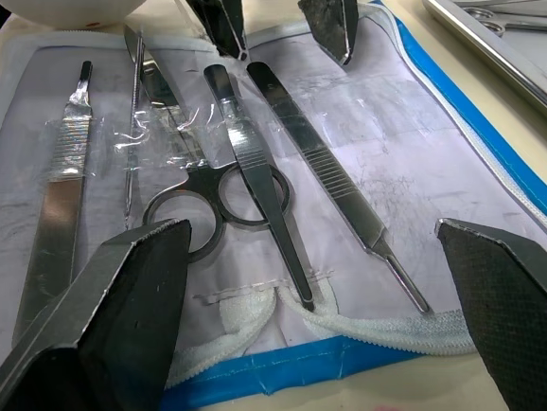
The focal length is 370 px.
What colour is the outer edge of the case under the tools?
The outer edge of the case is blue.
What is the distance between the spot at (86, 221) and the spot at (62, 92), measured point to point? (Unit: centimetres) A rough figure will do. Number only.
7
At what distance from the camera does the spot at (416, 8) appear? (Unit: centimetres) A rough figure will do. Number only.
24
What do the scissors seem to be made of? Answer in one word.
Metal
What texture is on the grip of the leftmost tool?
Ridged horizontal grooves
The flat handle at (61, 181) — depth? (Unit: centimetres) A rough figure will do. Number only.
12
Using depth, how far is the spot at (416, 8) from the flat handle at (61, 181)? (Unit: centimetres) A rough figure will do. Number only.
23
